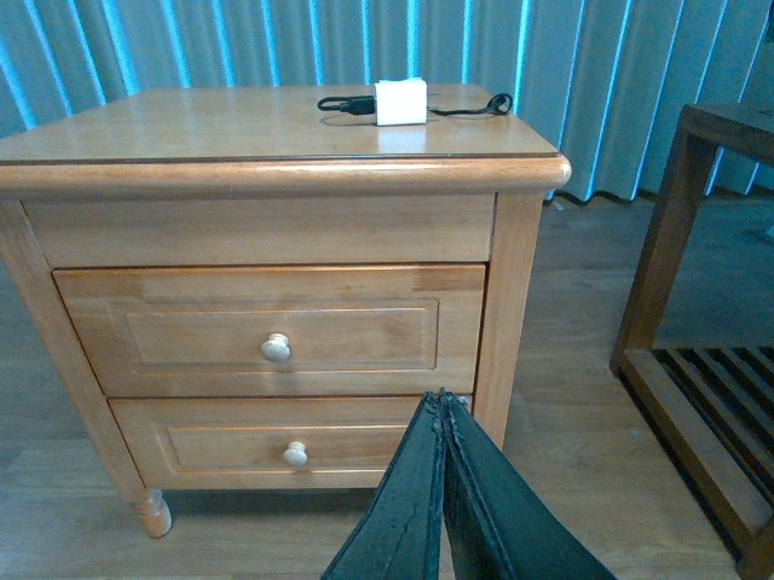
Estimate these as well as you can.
Find a white charger block and give the pixel. -> (x=399, y=102)
Where in the image can you see any drawer? -> (x=272, y=332)
